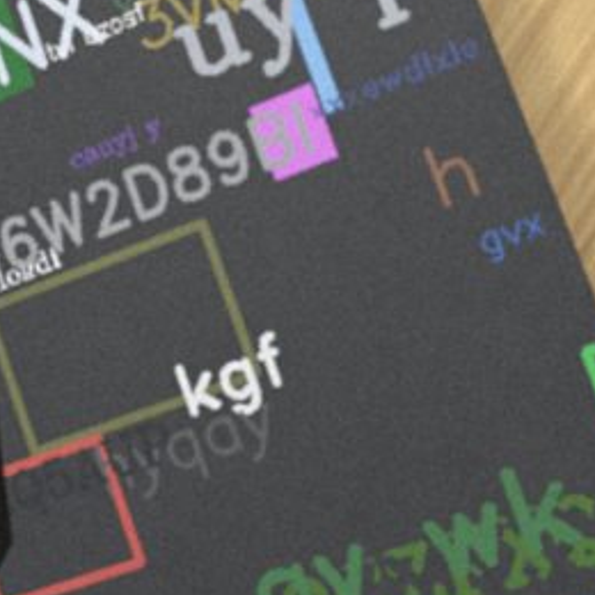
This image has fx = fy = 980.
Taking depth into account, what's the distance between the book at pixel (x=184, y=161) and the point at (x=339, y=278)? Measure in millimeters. ~32 mm
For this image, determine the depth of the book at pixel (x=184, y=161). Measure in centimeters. ~16.0 cm
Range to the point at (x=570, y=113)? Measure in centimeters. ~17.3 cm
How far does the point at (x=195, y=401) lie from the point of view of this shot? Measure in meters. ~0.165 m
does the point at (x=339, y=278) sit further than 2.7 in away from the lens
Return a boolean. true
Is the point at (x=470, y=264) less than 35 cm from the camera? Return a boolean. true
